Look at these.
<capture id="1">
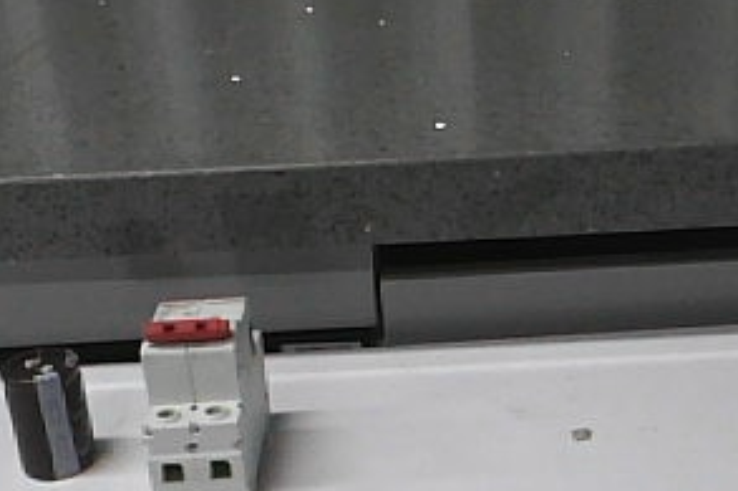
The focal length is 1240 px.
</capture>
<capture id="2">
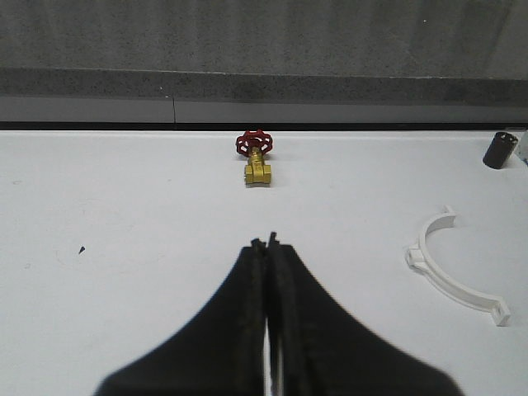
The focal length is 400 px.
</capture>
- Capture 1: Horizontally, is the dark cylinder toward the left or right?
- Left
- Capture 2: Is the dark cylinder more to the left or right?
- Right
